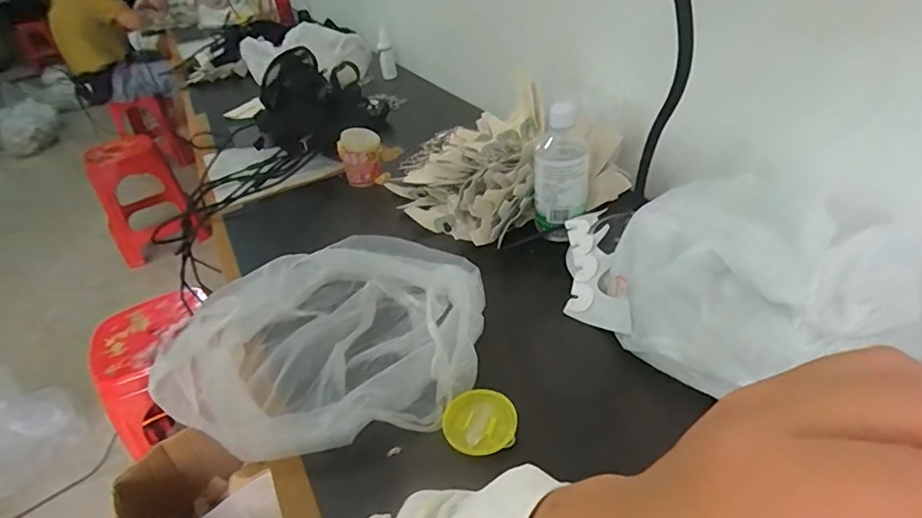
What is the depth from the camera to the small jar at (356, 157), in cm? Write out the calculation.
Opposite edges: (359, 127), (359, 187)
Physical size across the view ≈ 10.5 cm
Apparent size = 187 - 127 = 60 px
Focal length ≈ 520 px
Depth = focal length * physical size / apparent size = 520 * 10.5 / 60 = 91.0 cm
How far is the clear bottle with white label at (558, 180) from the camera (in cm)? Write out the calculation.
Opposite edges: (561, 101), (560, 242)
Physical size across the view ≈ 18.2 cm
Apparent size = sqrt((561 - 560)^2 + (242 - 101)^2) = 141 px
Depth = focal length * physical size / apparent size = 520 * 18.2 / 141 = 67.1 cm
